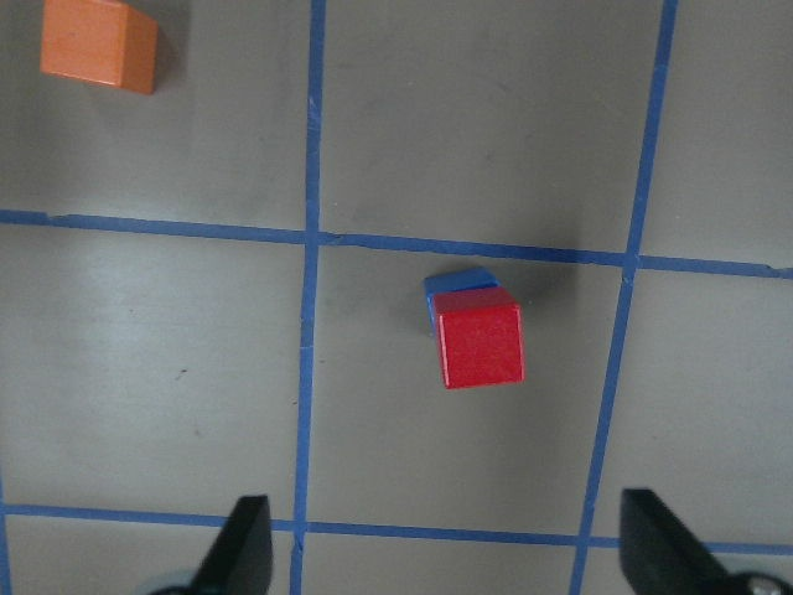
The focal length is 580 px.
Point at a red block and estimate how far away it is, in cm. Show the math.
Position in the image: (477, 321)
Edge pixels: (438, 341), (521, 333)
Span in the image = √((521 − 438)² + (341 − 333)²) = 83 px
Physical span ≈ 4.8 cm
Depth = focal length × physical span ÷ span in the image = 580 × 4.8 ÷ 83 = 33.5 cm
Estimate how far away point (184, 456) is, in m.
0.459
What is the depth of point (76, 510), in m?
0.467
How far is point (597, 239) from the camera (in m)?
0.423
